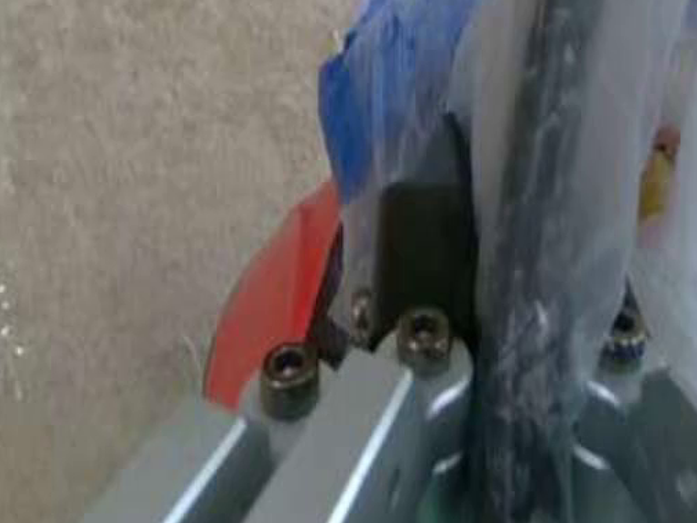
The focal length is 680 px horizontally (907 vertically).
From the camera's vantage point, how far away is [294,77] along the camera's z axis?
0.464 m

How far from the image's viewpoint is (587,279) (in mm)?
91

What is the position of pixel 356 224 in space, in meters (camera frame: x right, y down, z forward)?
(0.002, -0.005, 0.124)

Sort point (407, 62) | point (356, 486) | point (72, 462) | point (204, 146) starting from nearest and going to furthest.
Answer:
1. point (356, 486)
2. point (407, 62)
3. point (72, 462)
4. point (204, 146)

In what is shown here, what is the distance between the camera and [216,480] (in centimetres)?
8.0

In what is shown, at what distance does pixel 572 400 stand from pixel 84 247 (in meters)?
0.336

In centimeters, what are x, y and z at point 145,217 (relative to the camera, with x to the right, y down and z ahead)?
(-11.4, -2.0, 39.8)

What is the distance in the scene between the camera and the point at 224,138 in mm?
431

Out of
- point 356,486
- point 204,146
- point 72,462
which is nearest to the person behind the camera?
point 356,486

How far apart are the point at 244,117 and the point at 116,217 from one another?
0.094 metres

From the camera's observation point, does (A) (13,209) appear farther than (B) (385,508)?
Yes

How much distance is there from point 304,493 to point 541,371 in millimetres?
36

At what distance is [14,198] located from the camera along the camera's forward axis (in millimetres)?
373

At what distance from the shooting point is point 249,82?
449 millimetres

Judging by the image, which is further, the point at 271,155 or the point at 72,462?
the point at 271,155

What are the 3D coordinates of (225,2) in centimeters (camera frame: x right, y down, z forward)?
(-8.2, -13.3, 45.8)

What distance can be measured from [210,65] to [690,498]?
399mm

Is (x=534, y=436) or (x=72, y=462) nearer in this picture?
(x=534, y=436)

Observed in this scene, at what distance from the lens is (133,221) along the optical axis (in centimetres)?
39.5

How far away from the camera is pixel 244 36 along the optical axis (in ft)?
1.498

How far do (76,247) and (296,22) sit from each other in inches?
7.44

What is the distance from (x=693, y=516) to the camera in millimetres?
81

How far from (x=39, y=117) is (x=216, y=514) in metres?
0.356
